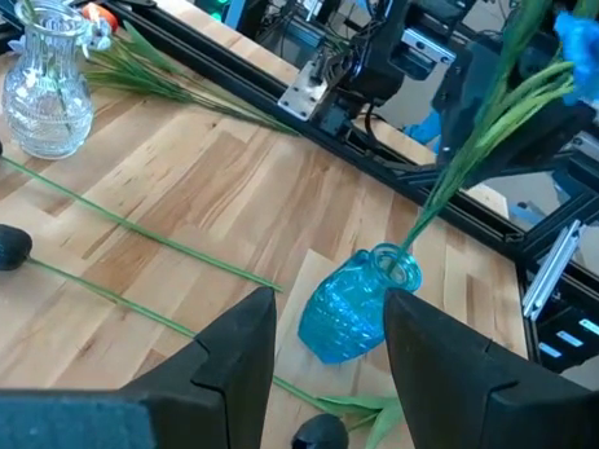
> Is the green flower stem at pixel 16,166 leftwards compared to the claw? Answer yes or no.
Yes
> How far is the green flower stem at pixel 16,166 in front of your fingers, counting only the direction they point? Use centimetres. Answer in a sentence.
Only counting the approach direction, the green flower stem at pixel 16,166 is forward of the fingertip plane by 28.0 centimetres.
